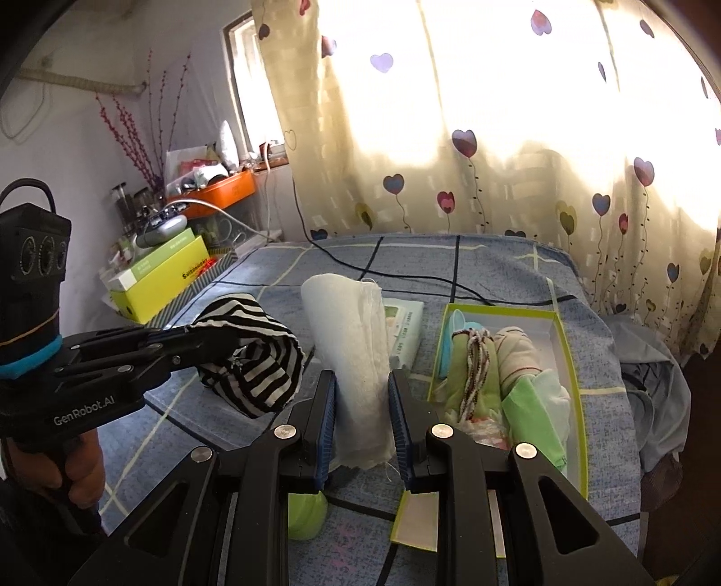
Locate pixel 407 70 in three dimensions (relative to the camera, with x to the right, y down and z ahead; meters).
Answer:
(0.097, -0.482, 0.407)

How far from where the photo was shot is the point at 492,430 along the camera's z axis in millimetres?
190

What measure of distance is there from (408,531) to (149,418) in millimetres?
367

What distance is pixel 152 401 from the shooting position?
1.044 feet

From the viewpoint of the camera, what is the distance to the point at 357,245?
593 millimetres

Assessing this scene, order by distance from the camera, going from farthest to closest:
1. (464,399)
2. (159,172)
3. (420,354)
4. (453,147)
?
(159,172)
(453,147)
(420,354)
(464,399)

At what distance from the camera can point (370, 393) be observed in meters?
0.111

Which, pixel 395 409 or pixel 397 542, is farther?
pixel 397 542

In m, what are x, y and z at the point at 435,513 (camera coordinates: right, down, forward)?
(0.063, 0.171, 0.177)

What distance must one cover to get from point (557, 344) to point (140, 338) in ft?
1.330

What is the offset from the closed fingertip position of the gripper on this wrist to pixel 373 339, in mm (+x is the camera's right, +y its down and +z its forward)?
(5, -21, 0)

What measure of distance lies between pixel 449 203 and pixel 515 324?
1.101 ft

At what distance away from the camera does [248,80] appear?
0.573 metres

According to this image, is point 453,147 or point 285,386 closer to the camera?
point 285,386

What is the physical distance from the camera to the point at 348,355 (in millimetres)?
120

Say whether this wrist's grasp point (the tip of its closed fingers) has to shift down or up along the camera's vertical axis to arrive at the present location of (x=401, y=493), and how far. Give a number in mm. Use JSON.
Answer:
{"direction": "down", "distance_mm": 125}

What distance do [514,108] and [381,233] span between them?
0.424 meters

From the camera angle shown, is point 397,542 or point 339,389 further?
point 397,542

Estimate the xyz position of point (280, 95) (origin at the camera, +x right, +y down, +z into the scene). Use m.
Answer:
(-0.171, -0.458, 0.455)

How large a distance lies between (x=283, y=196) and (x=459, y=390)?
740 millimetres

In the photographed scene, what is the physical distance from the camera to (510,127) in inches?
15.98

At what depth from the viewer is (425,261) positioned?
0.505 meters

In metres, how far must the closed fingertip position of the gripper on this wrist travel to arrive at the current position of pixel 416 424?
0.051

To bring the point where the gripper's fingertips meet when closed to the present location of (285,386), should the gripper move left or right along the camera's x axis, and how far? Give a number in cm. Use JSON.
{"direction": "left", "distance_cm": 4.6}

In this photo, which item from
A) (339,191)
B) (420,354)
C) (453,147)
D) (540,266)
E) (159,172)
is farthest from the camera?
(159,172)

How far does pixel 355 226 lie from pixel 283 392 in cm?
55.6

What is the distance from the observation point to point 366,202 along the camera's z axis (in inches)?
23.70
